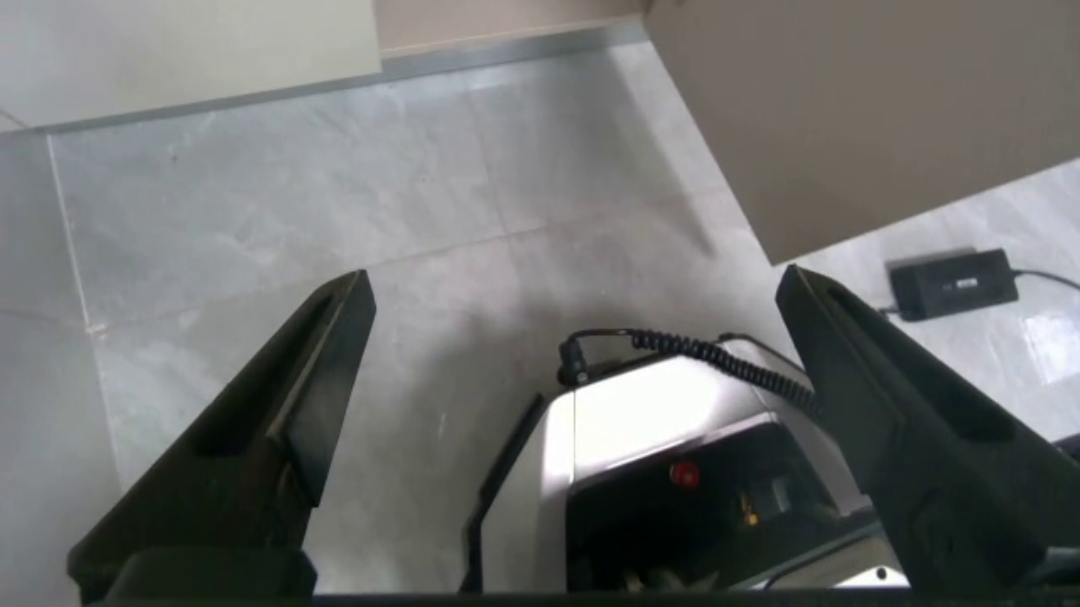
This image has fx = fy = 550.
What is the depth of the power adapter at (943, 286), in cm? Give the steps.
Real span ≈ 20.9 cm
Edge pixels: (894, 296), (1017, 272)
Apparent span = sqrt((1017 - 894)^2 + (296 - 272)^2) = 125 px
Distance from the camera = focal length * real span / apparent span = 550 * 20.9 / 125 = 92.0 cm
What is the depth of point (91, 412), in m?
0.632
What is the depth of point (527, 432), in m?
0.543
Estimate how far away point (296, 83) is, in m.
0.632
